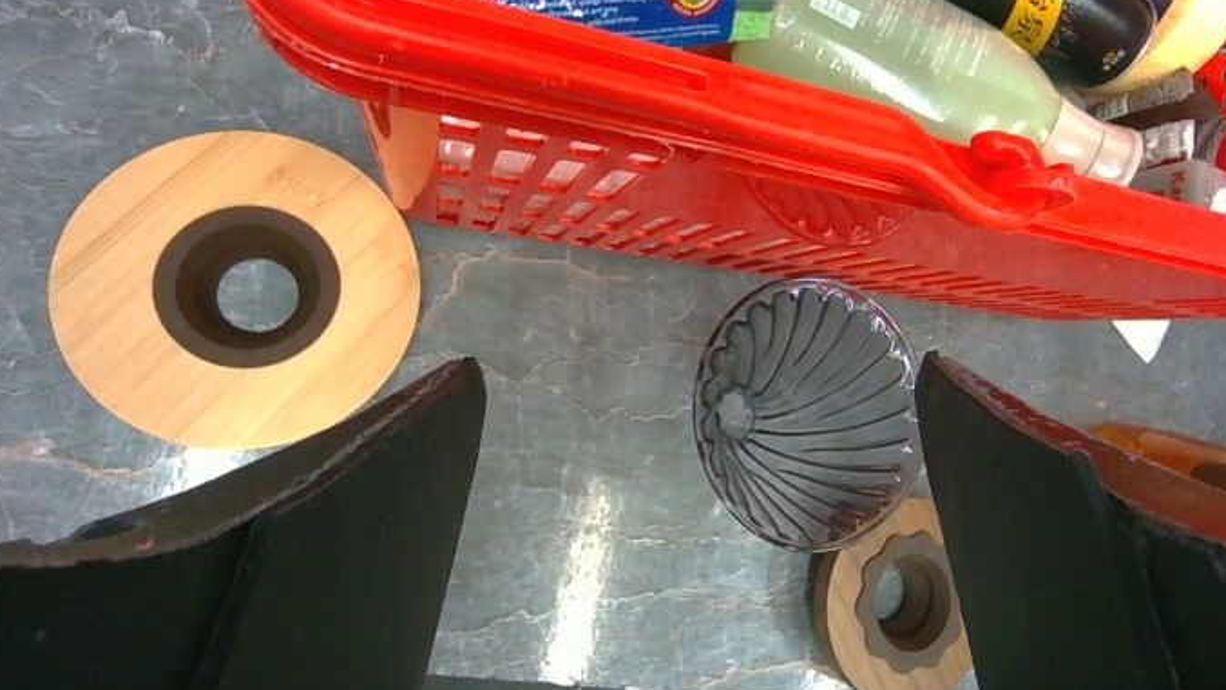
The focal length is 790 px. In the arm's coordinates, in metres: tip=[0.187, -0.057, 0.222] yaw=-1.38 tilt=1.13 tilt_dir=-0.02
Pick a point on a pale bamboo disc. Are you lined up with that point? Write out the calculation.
Pale bamboo disc: at (225, 198)
Spot straight below the gripper: (499, 414)
Offset right in the picture ≈ -0.109 m
Offset up in the picture ≈ 0.077 m
Picture right, in the arm's axes = (cos(yaw), sin(yaw)) = (cos(-1.38), sin(-1.38)) = (0.190, -0.982)
Picture up, in the arm's axes = (-sin(yaw), cos(yaw)) = (0.982, 0.190)
Move = offset right × picture right + offset up × picture up = -0.109 × (0.190, -0.982) + 0.077 × (0.982, 0.190) = (0.055, 0.122) m
Target = tip + move = (0.187, -0.057) + (0.055, 0.122) = (0.242, 0.065) m
Distance to move = √(0.055² + 0.122²) = 0.134 m
Lined up (within 0.02 m)? 0.134 ≥ 0.02, so no
